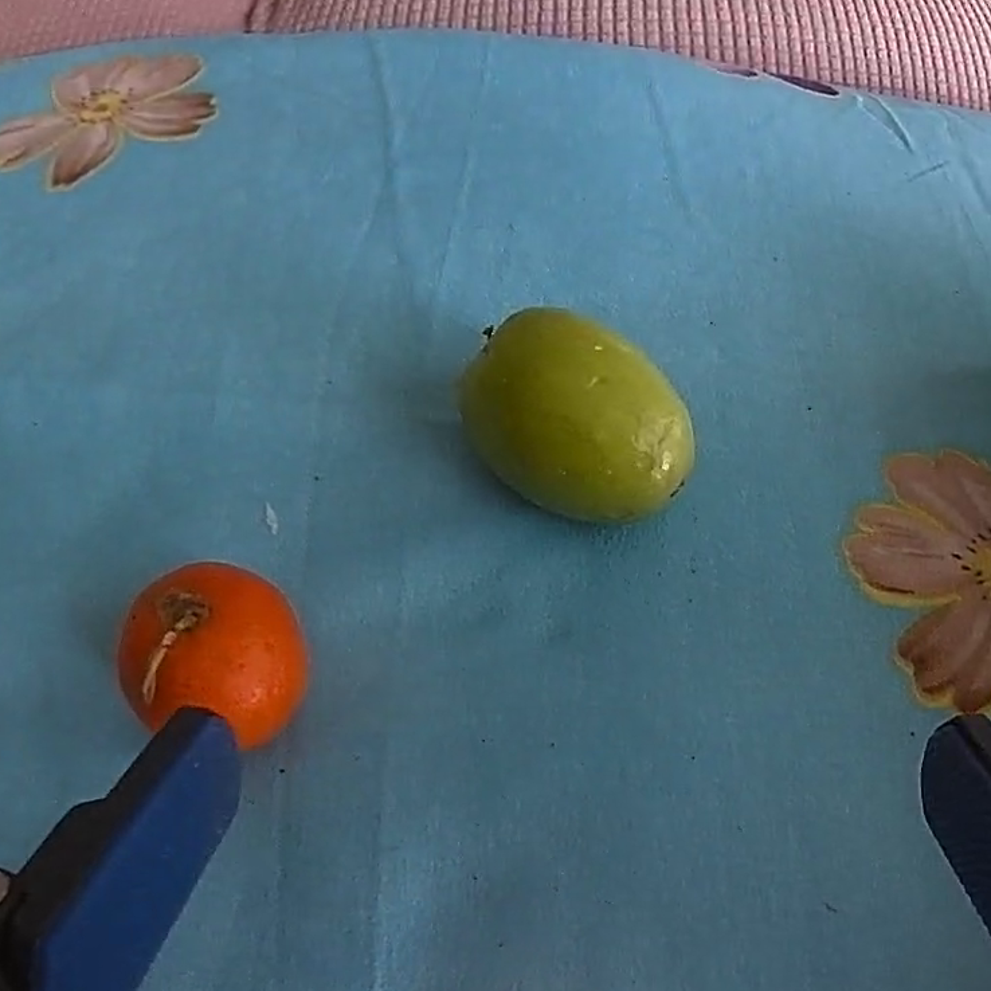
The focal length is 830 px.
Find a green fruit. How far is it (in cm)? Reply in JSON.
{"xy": [563, 407], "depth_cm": 15.8}
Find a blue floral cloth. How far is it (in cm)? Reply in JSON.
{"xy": [586, 940], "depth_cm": 12.9}
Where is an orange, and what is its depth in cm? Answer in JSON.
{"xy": [212, 638], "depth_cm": 13.0}
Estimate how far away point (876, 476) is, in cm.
19.4
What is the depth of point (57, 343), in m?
0.185
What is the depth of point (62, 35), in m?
0.309
